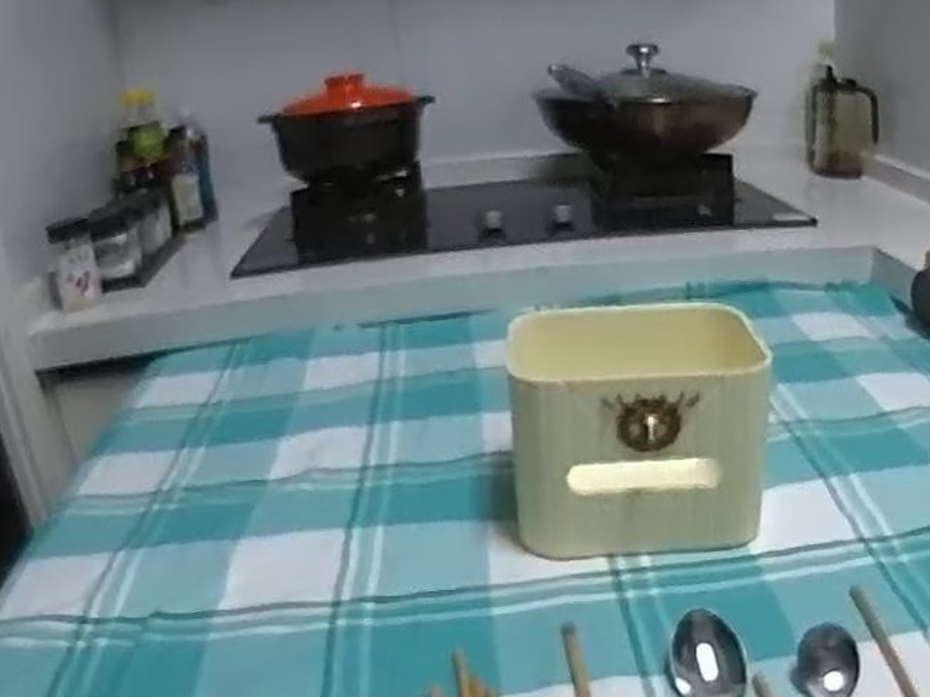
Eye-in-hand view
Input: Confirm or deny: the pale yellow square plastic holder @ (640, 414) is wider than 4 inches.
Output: Yes.
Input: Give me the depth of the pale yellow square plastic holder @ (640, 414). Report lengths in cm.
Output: The pale yellow square plastic holder @ (640, 414) sits about 50.9 centimetres away.
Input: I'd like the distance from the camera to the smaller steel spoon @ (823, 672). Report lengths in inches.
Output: Somewhere near 16.7 inches.
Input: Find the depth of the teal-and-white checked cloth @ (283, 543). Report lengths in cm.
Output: The teal-and-white checked cloth @ (283, 543) sits about 60.1 centimetres away.
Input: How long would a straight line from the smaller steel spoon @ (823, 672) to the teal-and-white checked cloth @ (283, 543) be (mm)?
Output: Around 366 millimetres, point to point.
